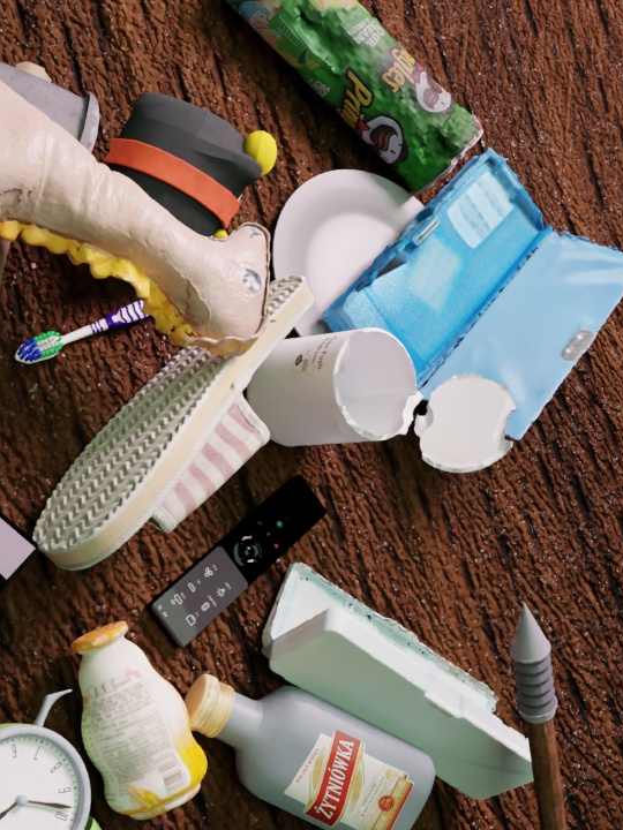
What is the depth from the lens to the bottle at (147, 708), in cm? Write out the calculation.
Edge pixels: (94, 629), (170, 810)
Real size across the line of sight ≈ 11.5 cm
Size in pixels = sqrt((170 - 94)^2 + (810 - 629)^2) = 196 px
Focal length ≈ 1060 px
Distance = focal length * real size / size in pixels = 1060 * 11.5 / 196 = 62.2 cm
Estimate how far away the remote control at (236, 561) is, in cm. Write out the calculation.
Edge pixels: (162, 629), (313, 492)
Real size across the line of sight ≈ 13.7 cm
Size in pixels = sqrt((313 - 162)^2 + (629 - 492)^2) = 204 px
Distance = focal length * real size / size in pixels = 1060 * 13.7 / 204 = 71.2 cm
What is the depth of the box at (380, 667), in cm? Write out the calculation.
Edge pixels: (272, 609), (532, 776)
Real size across the line of sight ≈ 21.1 cm
Size in pixels = sqrt((532 - 272)^2 + (776 - 609)^2) = 309 px
Distance = focal length * real size / size in pixels = 1060 * 21.1 / 309 = 72.4 cm
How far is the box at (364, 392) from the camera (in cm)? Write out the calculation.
Edge pixels: (253, 375), (509, 416)
Real size across the line of sight ≈ 17.3 cm
Size in pixels = sqrt((509 - 253)^2 + (416 - 375)^2) = 259 px
Distance = focal length * real size / size in pixels = 1060 * 17.3 / 259 = 70.8 cm
